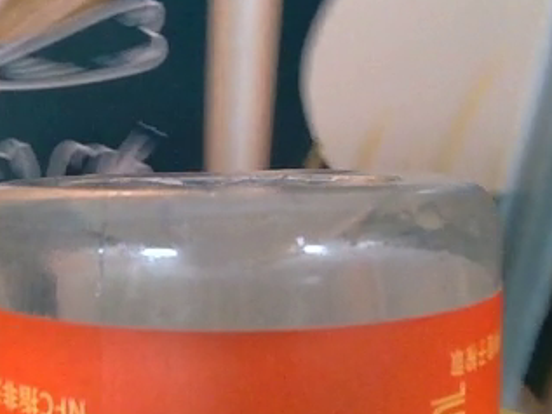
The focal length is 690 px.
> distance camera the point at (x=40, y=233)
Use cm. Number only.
6.1
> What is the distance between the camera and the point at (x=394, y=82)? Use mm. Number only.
509
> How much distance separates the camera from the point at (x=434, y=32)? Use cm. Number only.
49.9
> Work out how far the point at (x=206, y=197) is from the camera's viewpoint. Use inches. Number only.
2.3
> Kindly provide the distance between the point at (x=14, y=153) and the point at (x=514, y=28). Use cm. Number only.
36.9
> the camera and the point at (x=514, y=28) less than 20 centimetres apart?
no
